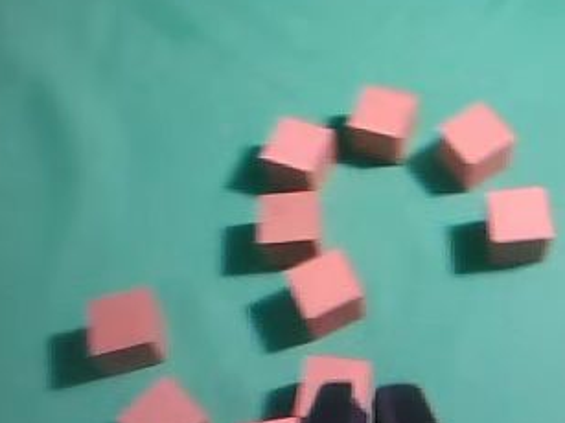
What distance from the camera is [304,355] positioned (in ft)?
1.54

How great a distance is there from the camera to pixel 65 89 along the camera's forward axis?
0.58m

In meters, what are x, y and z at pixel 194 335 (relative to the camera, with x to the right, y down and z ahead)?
(-0.046, 0.065, 0.483)

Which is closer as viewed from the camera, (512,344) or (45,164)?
(512,344)

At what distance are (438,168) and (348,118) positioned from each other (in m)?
0.07

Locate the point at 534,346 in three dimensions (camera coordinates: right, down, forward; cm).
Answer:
(12.8, 6.9, 45.3)

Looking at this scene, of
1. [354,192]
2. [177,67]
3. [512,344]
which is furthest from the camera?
[177,67]

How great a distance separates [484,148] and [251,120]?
14.6 cm

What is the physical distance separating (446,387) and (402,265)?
7.1cm

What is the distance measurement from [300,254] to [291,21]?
18.0 centimetres

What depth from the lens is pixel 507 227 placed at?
18.08 inches

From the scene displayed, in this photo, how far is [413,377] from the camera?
45.4 centimetres

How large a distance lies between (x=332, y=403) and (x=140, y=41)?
51.6 centimetres

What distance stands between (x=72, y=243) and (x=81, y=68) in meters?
0.13

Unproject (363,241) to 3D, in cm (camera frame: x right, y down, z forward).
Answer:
(4.5, 1.7, 49.6)

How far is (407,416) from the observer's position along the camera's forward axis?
104 millimetres

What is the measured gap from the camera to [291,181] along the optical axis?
0.51 metres

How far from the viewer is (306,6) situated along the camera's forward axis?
1.939 feet

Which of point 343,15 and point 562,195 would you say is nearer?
point 562,195

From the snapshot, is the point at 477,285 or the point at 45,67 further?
the point at 45,67

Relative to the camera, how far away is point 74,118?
0.57 m

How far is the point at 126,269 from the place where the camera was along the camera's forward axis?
50.9 centimetres

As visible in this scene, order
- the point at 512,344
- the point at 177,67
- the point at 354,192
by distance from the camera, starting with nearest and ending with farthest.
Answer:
the point at 512,344
the point at 354,192
the point at 177,67
